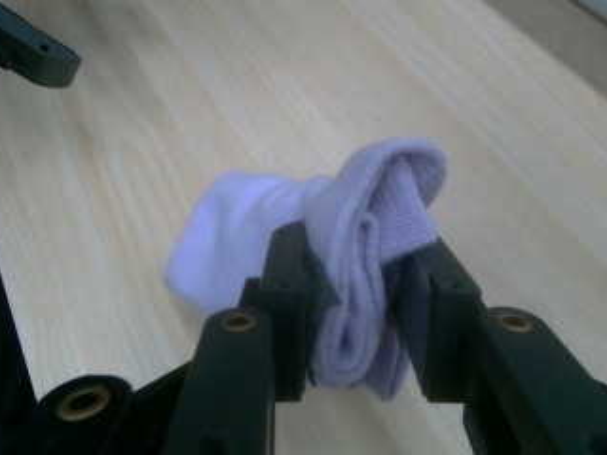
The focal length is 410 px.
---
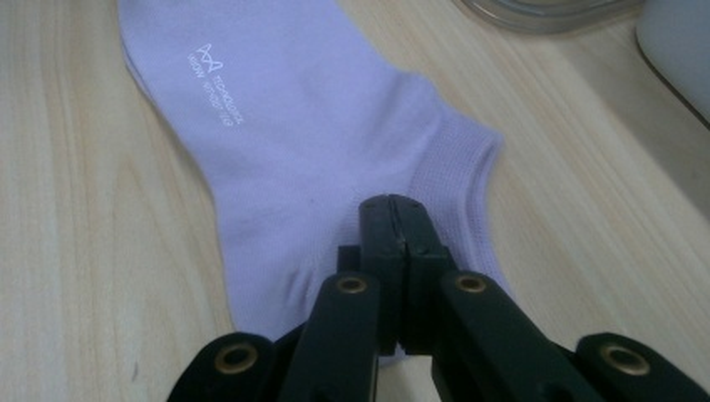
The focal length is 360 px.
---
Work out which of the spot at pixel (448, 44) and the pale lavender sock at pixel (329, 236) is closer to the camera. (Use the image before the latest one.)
the pale lavender sock at pixel (329, 236)

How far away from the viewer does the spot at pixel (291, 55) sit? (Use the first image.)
195 mm

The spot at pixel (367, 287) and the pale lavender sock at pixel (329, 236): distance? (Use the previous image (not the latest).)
13 mm

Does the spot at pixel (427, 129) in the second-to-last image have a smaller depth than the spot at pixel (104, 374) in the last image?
no

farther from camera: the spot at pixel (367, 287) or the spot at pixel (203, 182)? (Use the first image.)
the spot at pixel (203, 182)

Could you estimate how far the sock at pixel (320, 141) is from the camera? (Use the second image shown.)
107 mm

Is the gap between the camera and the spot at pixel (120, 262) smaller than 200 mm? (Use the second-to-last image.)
yes

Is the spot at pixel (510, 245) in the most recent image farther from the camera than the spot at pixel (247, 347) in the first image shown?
yes

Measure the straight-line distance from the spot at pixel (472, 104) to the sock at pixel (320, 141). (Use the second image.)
68 mm

